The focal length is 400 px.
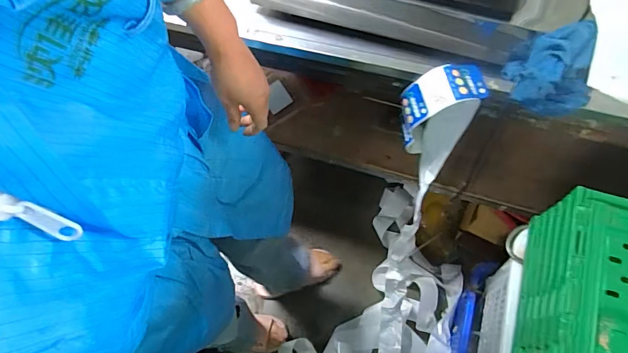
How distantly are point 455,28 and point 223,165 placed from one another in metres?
0.458

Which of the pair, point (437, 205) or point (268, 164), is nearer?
point (268, 164)

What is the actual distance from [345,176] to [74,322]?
3.975 feet

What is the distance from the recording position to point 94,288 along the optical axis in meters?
0.194

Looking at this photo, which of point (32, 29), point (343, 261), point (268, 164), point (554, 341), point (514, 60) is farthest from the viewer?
point (343, 261)

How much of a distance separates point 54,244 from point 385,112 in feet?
2.849

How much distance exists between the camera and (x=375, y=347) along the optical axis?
3.781 ft

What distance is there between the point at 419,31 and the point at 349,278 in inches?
31.75

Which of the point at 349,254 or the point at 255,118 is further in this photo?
the point at 349,254

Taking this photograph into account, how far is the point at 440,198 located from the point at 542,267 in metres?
0.739

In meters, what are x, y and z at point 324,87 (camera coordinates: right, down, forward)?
(0.027, -0.230, 1.035)

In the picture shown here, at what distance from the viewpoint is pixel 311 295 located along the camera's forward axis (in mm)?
1269

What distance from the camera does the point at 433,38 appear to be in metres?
0.703

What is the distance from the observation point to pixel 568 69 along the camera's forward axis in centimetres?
53.3

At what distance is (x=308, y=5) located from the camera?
76.7 cm

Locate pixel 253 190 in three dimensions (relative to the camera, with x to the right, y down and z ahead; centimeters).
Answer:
(-10.8, 2.5, 72.6)

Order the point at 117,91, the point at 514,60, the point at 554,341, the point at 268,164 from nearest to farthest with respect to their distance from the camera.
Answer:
the point at 117,91, the point at 554,341, the point at 514,60, the point at 268,164

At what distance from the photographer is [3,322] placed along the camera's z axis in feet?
0.506

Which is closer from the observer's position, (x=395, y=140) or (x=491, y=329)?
(x=491, y=329)

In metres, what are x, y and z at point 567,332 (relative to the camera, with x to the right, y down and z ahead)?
(0.323, 0.199, 0.513)

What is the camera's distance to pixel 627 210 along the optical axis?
0.571 meters

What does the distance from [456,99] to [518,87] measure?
8.5cm

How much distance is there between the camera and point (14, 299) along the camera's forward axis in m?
0.160
